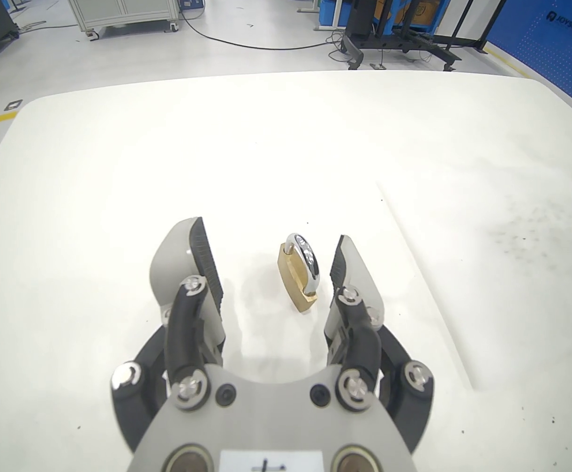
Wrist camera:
Q1. Taking the surface at (x=447, y=369) as the closer one, how much farther is the surface at (x=315, y=37)? I need it in m.
A1. 2.096 metres.

Q2. the depth at the surface at (x=117, y=337)? I need it in m.
A2. 0.151 metres.

Q3. What's the depth to the surface at (x=481, y=26)? I need it in m.
A3. 2.339 metres.

Q4. What's the camera's distance to the surface at (x=382, y=88)? I need it in m.
A4. 0.353 metres.

Q5. What's the camera's distance to the surface at (x=398, y=46)? I need it in m.
A5. 1.953 metres.

Q6. Distance between the surface at (x=398, y=46) and the surface at (x=481, y=26) please
I need it in m.
A6. 1.464 metres.

Q7. Camera distance of the surface at (x=503, y=217)? I need it in m.
A7. 0.235 metres.

Q8. What's the straight distance from the surface at (x=117, y=337) over to the surface at (x=315, y=37)? I need it in m.
A8. 3.012 metres.

